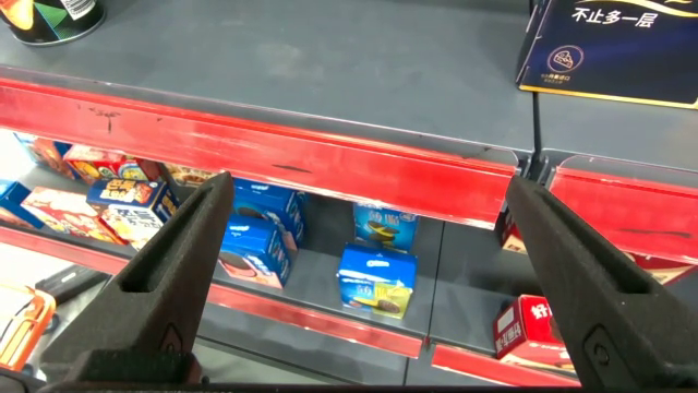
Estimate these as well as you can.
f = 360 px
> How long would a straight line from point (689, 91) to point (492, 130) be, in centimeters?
Best guess: 11.0 cm.
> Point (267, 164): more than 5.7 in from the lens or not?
yes
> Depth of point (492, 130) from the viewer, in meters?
About 0.206 m.
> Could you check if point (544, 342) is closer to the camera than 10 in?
no
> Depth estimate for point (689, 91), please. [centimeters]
Estimated at 19.8 cm.
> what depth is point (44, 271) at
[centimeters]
Roughly 113.8 cm.
